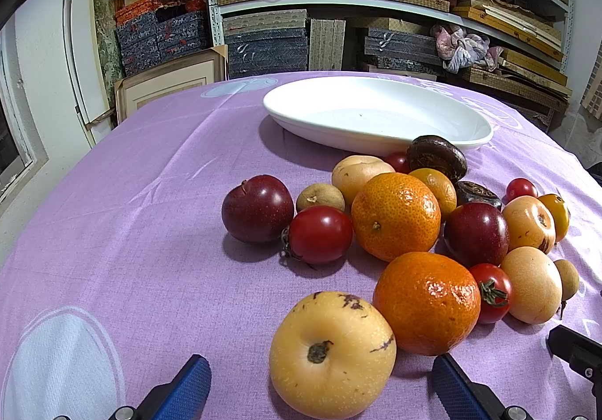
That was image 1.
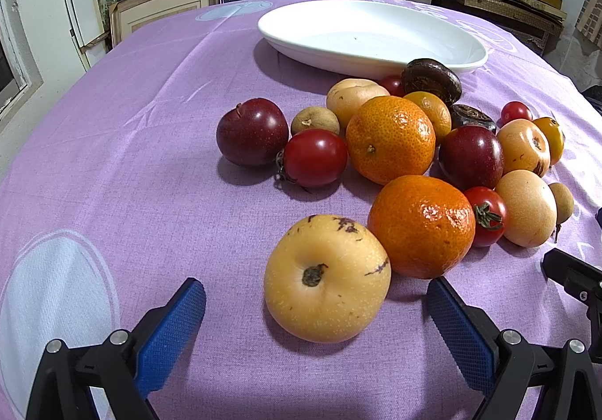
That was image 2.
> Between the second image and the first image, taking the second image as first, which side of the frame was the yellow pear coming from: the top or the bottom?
the top
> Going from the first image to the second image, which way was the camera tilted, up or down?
down
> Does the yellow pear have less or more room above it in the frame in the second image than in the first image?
less
